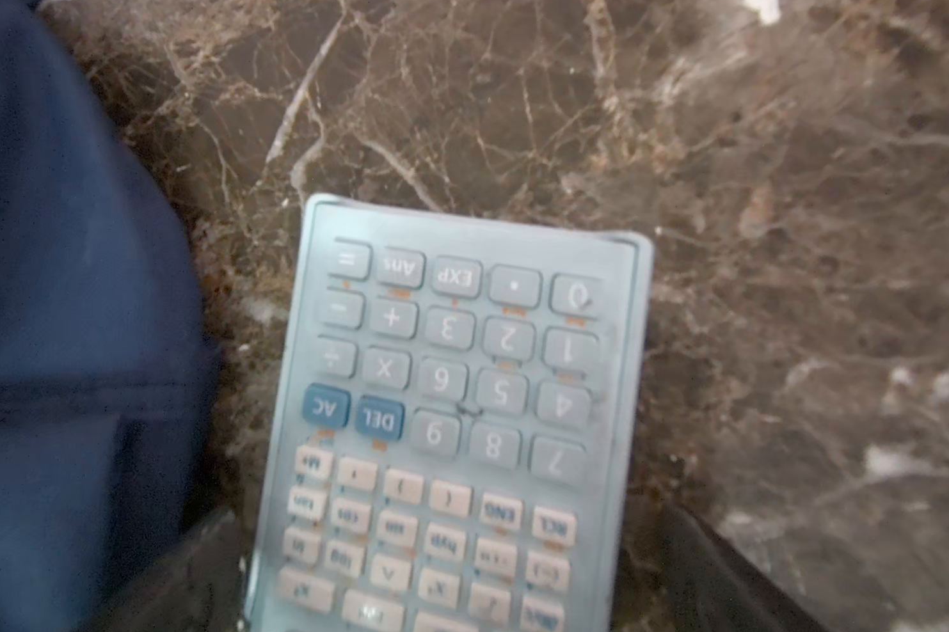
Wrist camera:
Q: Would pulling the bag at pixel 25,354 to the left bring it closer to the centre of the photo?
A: no
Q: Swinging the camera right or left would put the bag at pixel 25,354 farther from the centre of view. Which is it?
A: right
